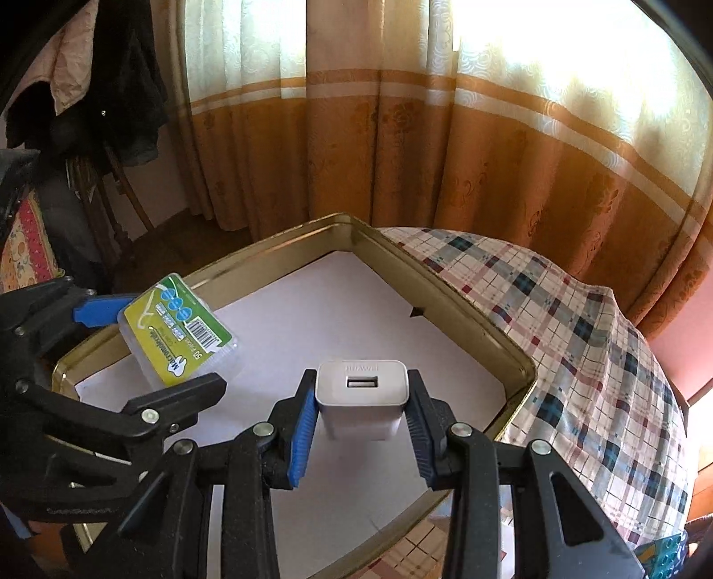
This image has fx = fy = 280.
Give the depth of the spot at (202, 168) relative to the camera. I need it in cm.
Roughly 105.9 centimetres.
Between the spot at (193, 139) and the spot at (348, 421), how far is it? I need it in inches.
roughly 57.8 inches
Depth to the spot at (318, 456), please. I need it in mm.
139 millimetres, roughly.
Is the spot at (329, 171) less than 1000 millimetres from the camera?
yes
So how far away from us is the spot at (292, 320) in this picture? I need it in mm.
It's about 200 millimetres away.
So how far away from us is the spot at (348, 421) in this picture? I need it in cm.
10.3 centimetres.
